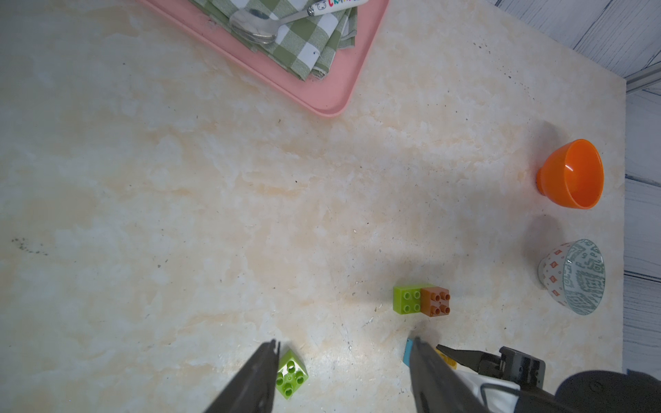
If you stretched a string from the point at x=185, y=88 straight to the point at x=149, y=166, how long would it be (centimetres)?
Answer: Approximately 8.7 centimeters.
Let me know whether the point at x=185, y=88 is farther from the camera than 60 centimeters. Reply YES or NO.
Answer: NO.
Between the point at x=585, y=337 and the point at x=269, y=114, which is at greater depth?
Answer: The point at x=585, y=337.
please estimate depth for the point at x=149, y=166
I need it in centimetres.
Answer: Approximately 23.5 centimeters.
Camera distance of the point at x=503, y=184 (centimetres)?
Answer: Approximately 40.1 centimeters.
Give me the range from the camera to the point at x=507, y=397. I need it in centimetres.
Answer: Approximately 20.6 centimeters.
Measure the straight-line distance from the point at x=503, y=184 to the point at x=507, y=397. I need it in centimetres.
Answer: Approximately 31.3 centimeters.
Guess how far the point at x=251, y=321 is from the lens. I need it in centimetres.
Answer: Approximately 26.2 centimeters.
